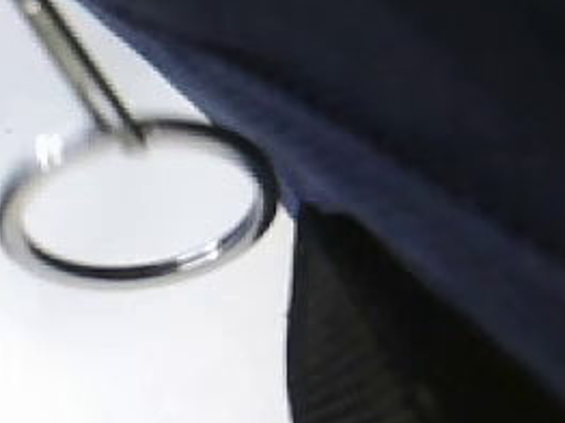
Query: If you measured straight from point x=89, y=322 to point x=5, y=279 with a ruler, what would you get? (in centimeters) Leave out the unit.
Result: 2.4
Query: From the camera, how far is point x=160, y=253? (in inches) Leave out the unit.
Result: 8.0
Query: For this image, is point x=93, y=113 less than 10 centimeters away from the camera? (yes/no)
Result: no
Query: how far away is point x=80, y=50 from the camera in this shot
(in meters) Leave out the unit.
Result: 0.233
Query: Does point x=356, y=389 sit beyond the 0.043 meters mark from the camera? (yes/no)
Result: yes
